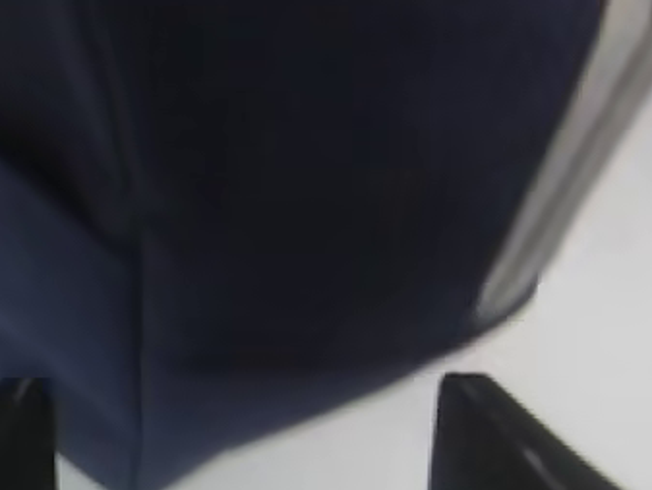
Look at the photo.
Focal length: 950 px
Prompt: How far is pixel x=12, y=442 from me, looking through this camera? Round it. Reply in plain English.
Response: 0.10 m, roughly.

Prompt: Please tell me the depth of pixel x=511, y=409 as seen from the camera. Round it. Reply in plain English.
Response: I'd estimate 0.11 m.

Prompt: Not the pixel distance, the real one: how far is pixel x=12, y=442 from pixel x=511, y=409? Round it. Reply in plain English.
Response: Roughly 0.05 m.

Prompt: How far is pixel x=505, y=403 from where the picture was taken? Round it. Reply in plain English.
Response: It's roughly 0.11 m from the lens.

Prompt: I want to know how far pixel x=562, y=483 is from pixel x=505, y=403. Round it. Reply in plain English.
Response: It's about 0.02 m.

Prompt: Please tell me the depth of pixel x=562, y=483 as seen from the camera. Round it. Reply in plain English.
Response: About 0.09 m.

